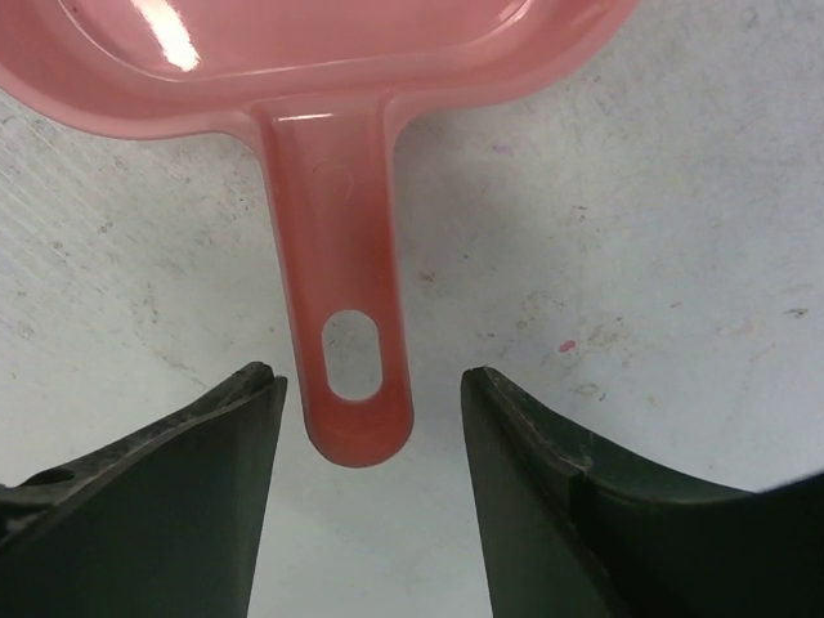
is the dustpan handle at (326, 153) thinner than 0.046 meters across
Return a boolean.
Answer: True
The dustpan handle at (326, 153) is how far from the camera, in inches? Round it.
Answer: Around 4 inches.
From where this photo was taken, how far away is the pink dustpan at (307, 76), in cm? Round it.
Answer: Its depth is about 13 centimeters.
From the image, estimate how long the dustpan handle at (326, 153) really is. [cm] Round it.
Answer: Somewhere around 8 centimeters.
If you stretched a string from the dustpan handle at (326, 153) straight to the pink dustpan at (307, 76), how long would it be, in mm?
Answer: It's about 31 millimeters.
